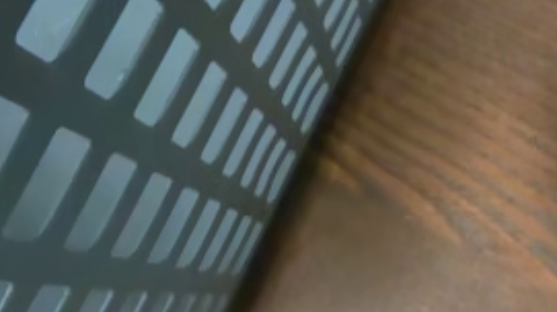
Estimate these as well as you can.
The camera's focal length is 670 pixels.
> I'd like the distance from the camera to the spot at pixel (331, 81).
Roughly 13.5 inches.
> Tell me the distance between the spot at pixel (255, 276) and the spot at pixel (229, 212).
Roughly 3.3 inches.
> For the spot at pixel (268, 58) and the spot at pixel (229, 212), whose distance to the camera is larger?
The spot at pixel (229, 212).
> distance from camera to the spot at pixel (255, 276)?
Roughly 14.2 inches.
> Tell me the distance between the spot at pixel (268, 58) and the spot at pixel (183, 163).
Roughly 2.1 inches.
